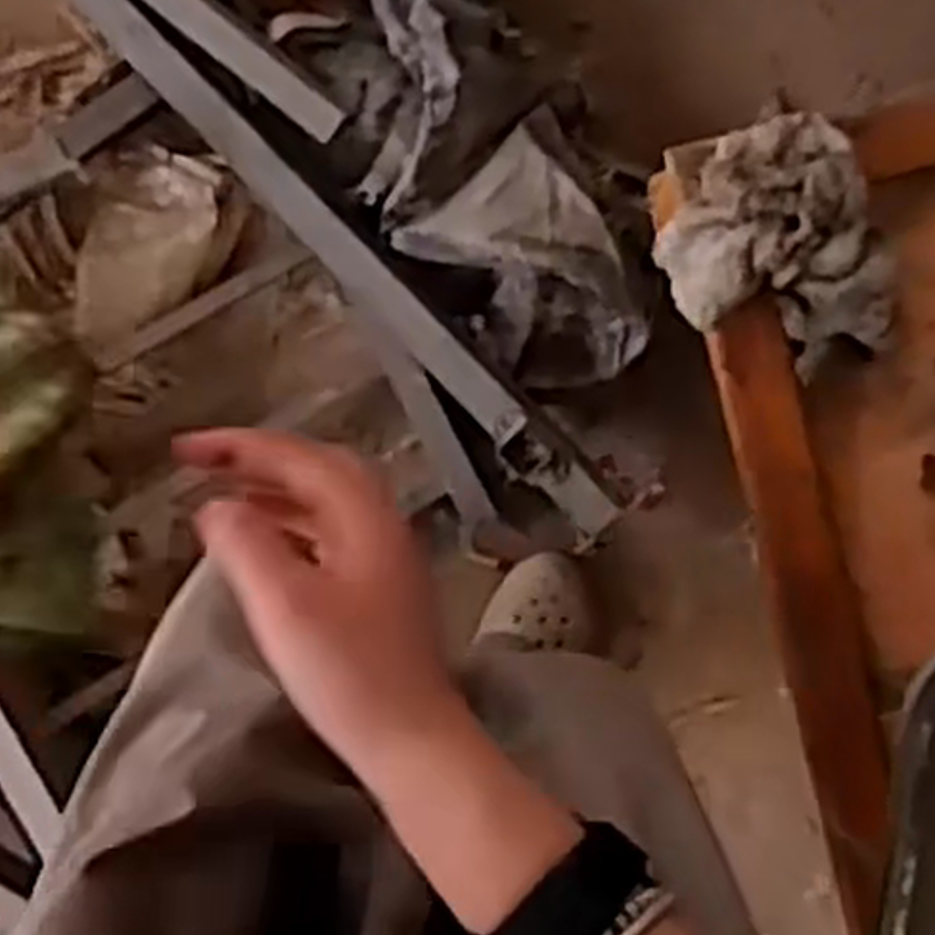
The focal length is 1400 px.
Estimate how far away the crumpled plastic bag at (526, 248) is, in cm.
124.2
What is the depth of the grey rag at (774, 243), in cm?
82.4
